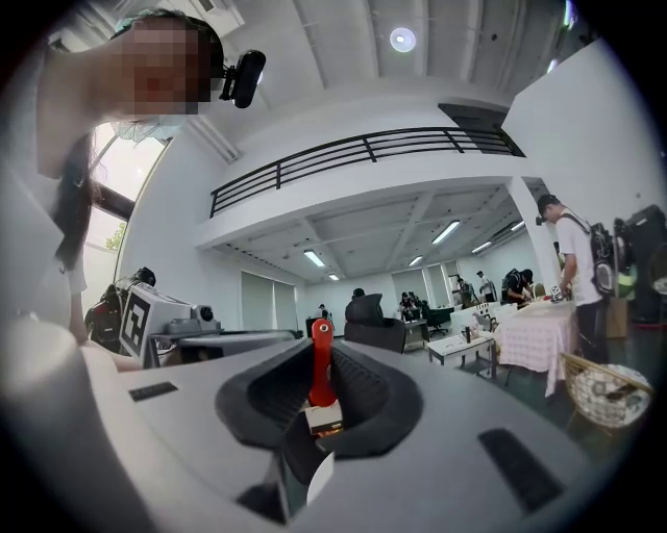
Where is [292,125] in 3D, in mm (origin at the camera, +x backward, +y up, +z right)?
(-2632, 2963, -805)

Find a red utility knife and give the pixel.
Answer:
[320,363]

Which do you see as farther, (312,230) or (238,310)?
(238,310)

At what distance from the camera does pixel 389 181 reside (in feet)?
5.473

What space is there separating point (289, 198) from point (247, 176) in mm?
1388

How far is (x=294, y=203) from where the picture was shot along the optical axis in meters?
1.888

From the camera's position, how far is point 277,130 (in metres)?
2.684

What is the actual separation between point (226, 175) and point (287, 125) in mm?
1698

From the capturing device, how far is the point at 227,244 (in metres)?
2.892

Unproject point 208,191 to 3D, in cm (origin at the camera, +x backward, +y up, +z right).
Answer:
(-254.6, 150.5, -246.0)

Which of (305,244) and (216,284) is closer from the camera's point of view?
(216,284)

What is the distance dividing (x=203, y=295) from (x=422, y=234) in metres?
4.914

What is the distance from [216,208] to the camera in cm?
259.8

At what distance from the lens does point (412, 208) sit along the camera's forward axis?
2.560 metres

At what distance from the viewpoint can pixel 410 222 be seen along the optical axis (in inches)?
111.95

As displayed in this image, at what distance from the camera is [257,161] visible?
264.4cm

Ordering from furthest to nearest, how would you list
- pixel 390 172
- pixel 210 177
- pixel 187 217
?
pixel 210 177 → pixel 187 217 → pixel 390 172

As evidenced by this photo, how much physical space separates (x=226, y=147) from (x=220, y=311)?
3539 millimetres
